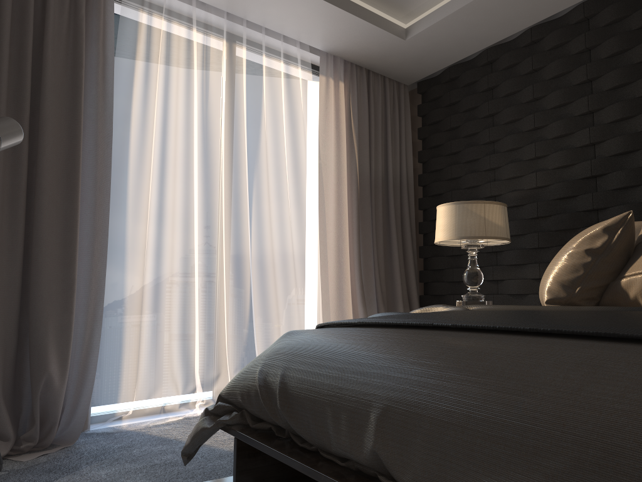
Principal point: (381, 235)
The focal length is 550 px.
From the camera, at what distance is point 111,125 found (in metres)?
2.95

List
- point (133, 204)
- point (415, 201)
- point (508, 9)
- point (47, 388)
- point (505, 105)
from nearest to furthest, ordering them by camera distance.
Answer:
point (47, 388) < point (133, 204) < point (508, 9) < point (505, 105) < point (415, 201)

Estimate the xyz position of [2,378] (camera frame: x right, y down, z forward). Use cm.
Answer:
(-164, 62, 239)

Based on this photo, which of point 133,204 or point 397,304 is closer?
point 133,204

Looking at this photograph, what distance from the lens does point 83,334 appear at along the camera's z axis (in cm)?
270

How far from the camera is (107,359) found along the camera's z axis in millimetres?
2896

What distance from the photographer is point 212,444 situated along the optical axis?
2584mm

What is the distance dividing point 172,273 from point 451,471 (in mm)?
2529

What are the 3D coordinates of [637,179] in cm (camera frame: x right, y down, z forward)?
(142, -31, 306)

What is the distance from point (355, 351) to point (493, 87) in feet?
9.93

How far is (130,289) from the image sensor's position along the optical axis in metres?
2.98

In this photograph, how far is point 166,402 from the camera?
10.2 ft

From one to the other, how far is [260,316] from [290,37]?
1.95m

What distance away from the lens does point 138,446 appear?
2.54 metres

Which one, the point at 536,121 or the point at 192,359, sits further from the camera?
the point at 536,121

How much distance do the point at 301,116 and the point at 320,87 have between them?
32cm

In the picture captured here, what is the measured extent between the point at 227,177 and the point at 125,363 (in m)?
1.27

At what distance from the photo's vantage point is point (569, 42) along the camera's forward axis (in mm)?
3504

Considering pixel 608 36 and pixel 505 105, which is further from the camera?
pixel 505 105

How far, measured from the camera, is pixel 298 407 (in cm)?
152

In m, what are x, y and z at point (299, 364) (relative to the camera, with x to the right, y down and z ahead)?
(-0.24, 0.37, 1.60)

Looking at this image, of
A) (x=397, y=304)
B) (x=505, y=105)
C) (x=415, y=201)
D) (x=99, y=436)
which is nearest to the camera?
(x=99, y=436)

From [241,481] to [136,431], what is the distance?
1384mm
